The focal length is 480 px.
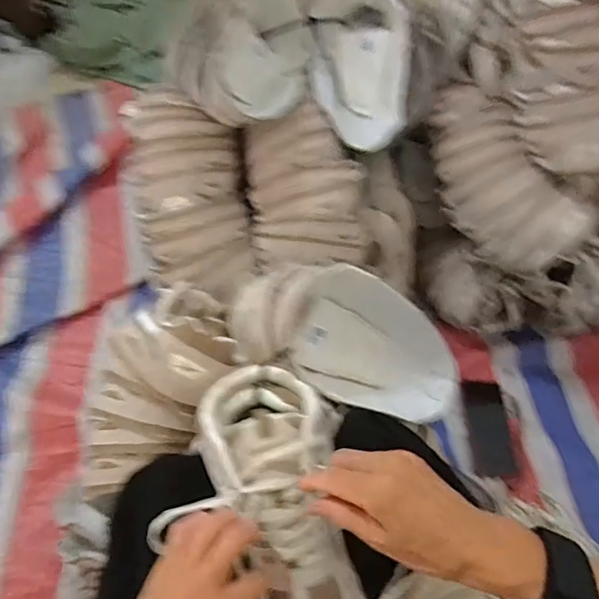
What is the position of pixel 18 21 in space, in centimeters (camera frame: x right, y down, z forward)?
(-78.6, -77.5, 134.5)

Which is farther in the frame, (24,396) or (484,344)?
(484,344)

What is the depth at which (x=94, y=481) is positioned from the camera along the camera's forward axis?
1.798ft

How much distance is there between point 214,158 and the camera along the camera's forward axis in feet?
2.358

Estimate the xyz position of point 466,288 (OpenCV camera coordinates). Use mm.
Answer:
(278, -18, 814)

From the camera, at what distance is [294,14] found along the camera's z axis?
0.734 meters

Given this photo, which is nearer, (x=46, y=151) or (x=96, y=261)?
(x=96, y=261)

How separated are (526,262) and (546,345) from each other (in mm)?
259

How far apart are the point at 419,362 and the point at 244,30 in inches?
20.64

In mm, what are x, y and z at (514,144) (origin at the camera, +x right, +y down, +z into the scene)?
(293, -211, 675)

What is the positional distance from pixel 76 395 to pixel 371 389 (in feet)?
1.607

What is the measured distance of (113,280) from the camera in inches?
35.97

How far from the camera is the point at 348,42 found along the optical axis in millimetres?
769

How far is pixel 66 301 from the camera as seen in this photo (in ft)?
2.887

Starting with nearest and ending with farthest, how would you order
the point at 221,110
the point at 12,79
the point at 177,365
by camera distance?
1. the point at 177,365
2. the point at 221,110
3. the point at 12,79

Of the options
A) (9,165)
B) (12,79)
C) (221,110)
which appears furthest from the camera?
(12,79)

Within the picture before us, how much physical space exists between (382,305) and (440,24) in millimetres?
564

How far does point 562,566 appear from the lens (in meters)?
0.280

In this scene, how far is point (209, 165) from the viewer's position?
719mm

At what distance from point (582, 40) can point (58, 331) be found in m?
0.899

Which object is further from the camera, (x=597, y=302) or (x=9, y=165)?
(x=9, y=165)

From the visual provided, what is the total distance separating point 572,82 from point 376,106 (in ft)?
0.852

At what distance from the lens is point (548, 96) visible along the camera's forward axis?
63.7 centimetres
